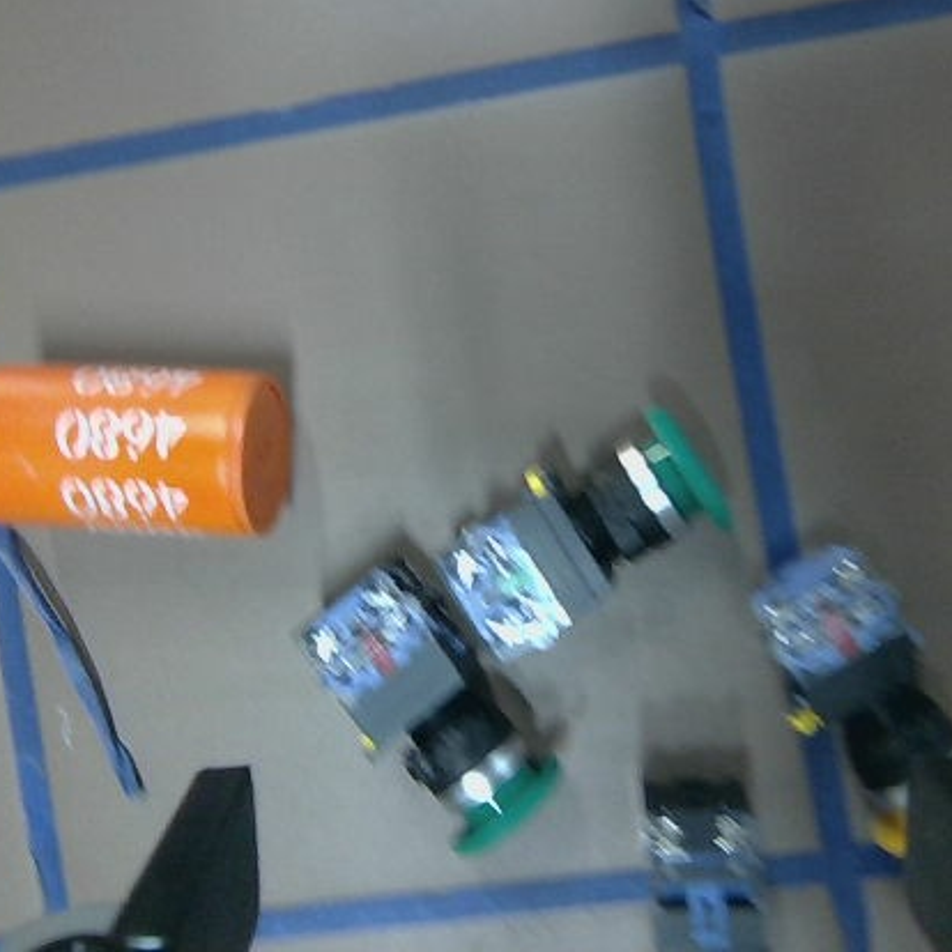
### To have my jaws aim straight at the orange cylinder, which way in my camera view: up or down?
up

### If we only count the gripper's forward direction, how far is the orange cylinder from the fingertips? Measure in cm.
13.0

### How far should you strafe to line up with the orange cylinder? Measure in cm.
11.7 to the left

